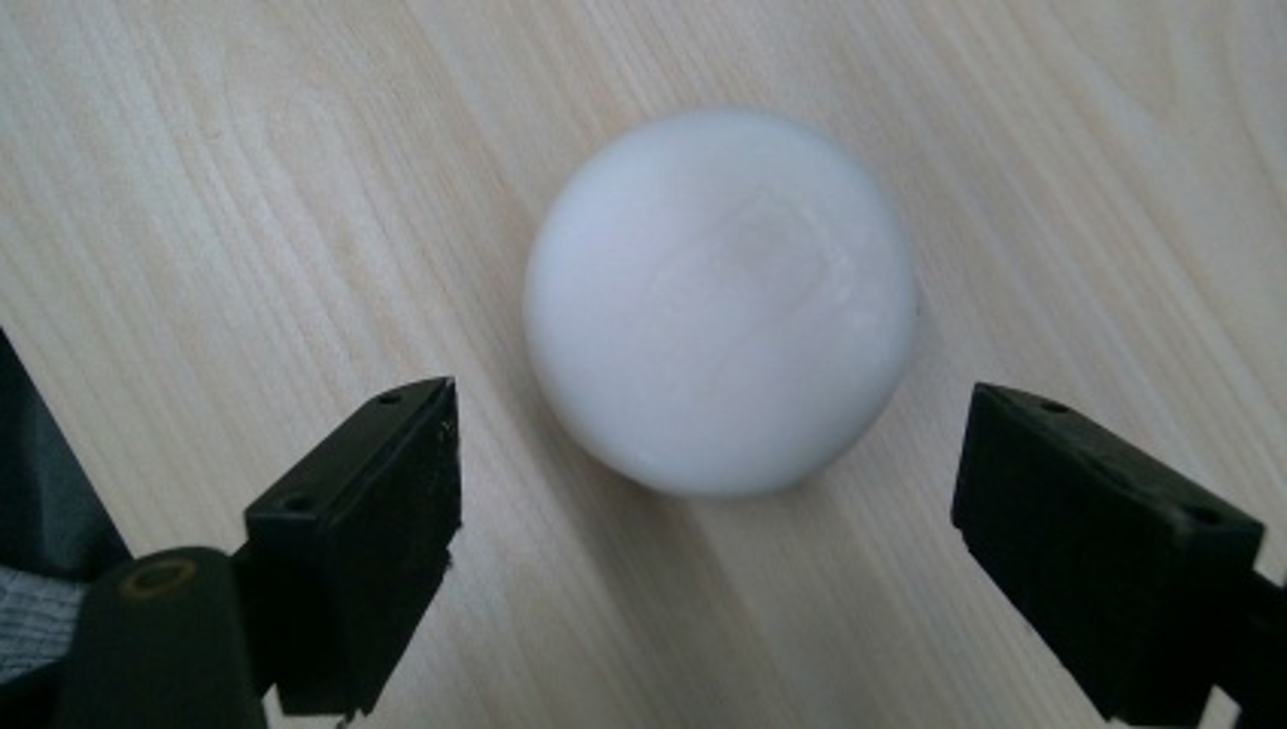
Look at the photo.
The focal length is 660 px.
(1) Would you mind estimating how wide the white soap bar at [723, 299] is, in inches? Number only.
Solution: 2.5
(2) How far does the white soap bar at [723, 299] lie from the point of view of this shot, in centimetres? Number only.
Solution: 10.4
